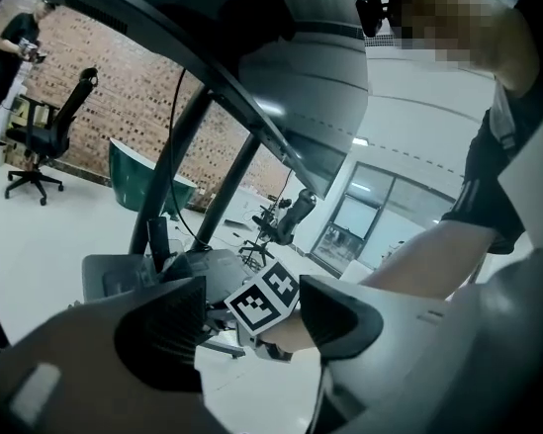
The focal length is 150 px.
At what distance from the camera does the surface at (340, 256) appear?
328.5cm
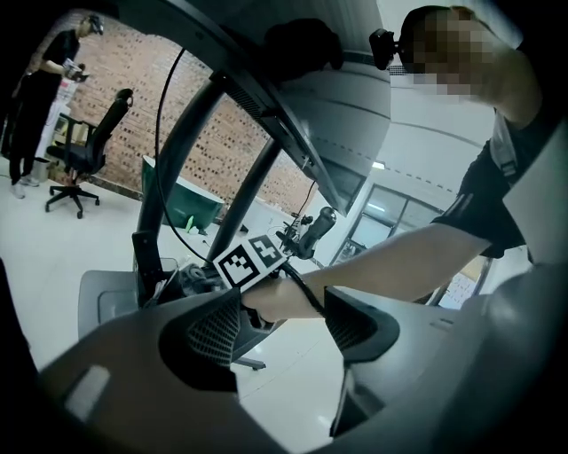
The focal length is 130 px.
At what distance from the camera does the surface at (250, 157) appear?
226.0cm
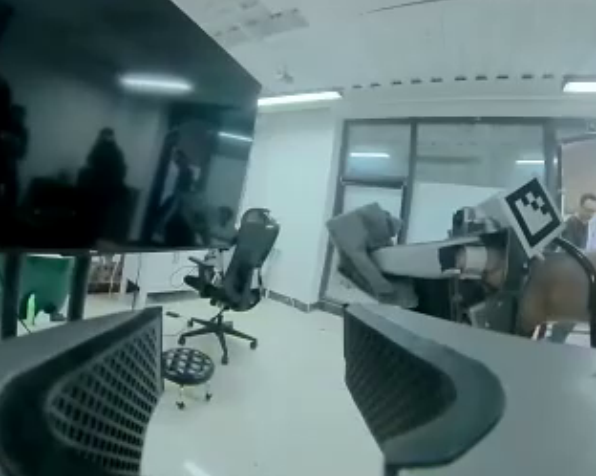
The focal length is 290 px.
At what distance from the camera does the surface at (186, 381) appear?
150.9cm
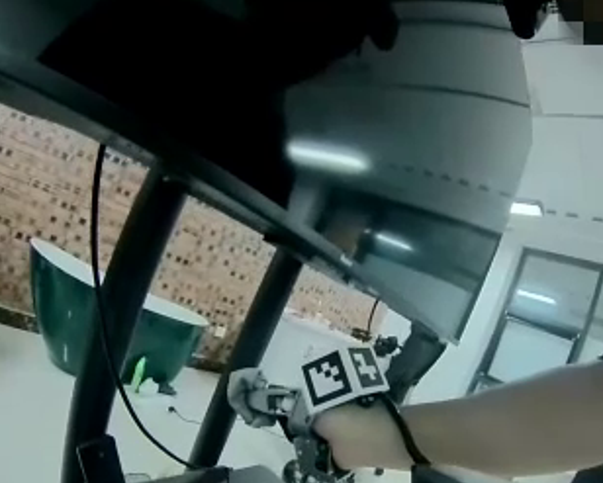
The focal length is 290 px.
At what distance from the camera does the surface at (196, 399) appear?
179.1cm
